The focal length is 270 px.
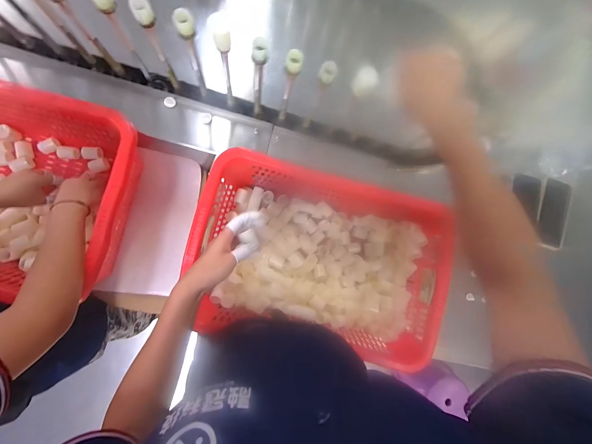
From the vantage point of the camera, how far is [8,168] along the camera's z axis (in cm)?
60.6

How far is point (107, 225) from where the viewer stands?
0.47 m

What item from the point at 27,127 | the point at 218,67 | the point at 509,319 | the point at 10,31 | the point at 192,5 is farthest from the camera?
the point at 218,67

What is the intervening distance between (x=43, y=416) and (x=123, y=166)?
7.296ft

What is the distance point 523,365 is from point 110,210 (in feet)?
1.99

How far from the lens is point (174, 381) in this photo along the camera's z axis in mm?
385

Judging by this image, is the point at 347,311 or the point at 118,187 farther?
the point at 347,311

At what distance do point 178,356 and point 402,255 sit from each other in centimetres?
52.9

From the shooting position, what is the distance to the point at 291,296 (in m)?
0.62

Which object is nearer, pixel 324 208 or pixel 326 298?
pixel 326 298

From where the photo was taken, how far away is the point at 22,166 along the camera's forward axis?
0.61 meters

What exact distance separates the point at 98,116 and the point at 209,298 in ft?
1.33

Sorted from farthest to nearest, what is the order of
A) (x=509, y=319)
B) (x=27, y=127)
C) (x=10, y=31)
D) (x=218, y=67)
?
(x=218, y=67)
(x=27, y=127)
(x=10, y=31)
(x=509, y=319)

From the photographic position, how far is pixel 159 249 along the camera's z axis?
66.0 cm

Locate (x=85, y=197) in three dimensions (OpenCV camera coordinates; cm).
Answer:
(-44.0, -5.1, 55.4)

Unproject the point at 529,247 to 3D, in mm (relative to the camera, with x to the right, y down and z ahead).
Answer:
(234, 25, 266)

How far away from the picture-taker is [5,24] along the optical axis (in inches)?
16.69

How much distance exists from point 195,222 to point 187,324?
0.18 meters

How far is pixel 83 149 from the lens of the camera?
1.991 ft

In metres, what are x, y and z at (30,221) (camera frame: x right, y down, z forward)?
(-0.604, -0.001, 0.603)

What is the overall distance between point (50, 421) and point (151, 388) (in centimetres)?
219.1

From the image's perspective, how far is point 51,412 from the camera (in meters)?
1.73
